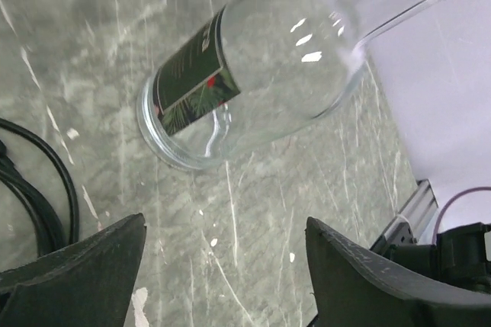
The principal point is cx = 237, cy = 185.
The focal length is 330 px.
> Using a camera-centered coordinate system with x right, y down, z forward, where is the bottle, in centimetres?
(1.2, -5.9, 17.8)
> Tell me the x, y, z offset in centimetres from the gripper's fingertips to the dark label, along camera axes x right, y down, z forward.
(-2.0, -7.8, 5.3)
